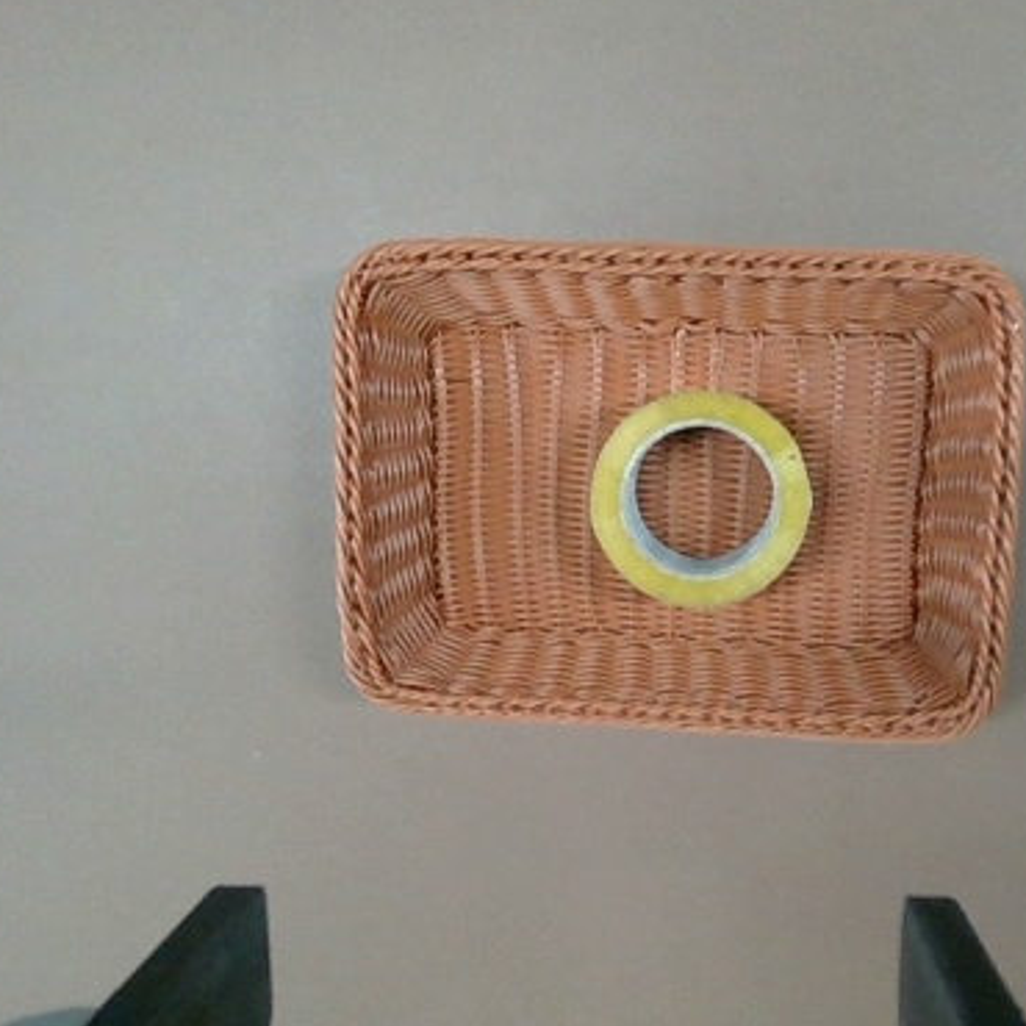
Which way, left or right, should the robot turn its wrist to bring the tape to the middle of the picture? Right
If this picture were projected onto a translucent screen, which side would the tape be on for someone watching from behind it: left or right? Left
